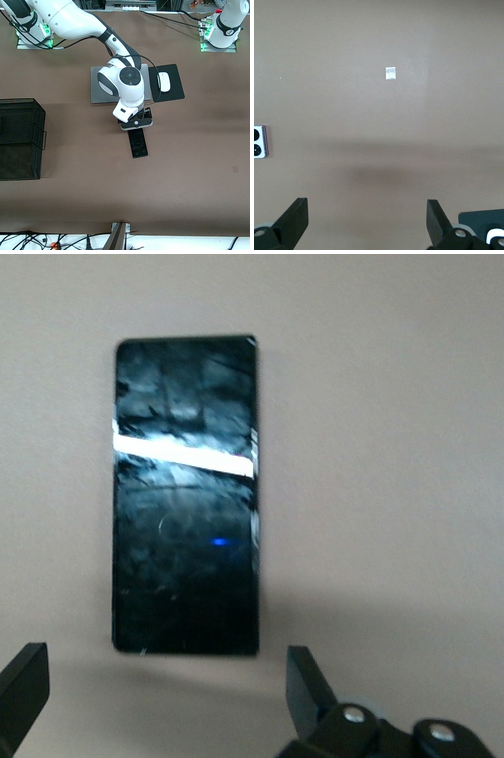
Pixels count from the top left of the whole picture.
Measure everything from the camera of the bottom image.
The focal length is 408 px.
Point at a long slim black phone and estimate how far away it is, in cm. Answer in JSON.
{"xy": [186, 495], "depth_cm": 20.0}
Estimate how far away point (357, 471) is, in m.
0.21
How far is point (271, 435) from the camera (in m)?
0.21
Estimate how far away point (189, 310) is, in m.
0.21
